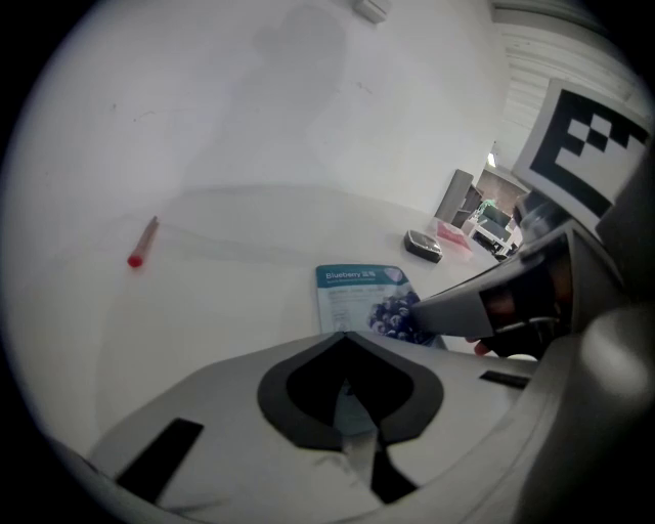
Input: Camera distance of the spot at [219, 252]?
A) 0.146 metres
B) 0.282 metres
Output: A
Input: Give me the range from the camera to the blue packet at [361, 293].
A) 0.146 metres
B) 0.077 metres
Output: A
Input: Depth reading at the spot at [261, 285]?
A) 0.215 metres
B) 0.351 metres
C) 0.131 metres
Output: C
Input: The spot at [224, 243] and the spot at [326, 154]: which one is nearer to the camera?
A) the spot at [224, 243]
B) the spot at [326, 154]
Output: A
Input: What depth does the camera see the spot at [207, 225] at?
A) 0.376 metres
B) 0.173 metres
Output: B
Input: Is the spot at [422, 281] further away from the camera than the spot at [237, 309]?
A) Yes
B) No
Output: A
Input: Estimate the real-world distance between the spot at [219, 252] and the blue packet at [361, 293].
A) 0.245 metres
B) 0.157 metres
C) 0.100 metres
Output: B
